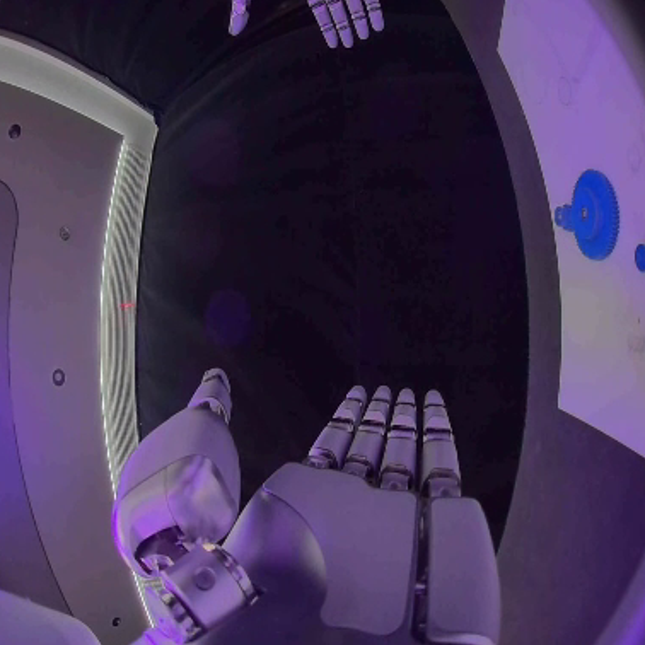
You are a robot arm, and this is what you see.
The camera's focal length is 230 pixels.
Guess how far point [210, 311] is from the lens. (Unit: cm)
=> 79.5 centimeters.
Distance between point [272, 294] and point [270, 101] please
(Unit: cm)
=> approx 60.9 centimeters
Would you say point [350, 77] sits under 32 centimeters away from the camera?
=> No
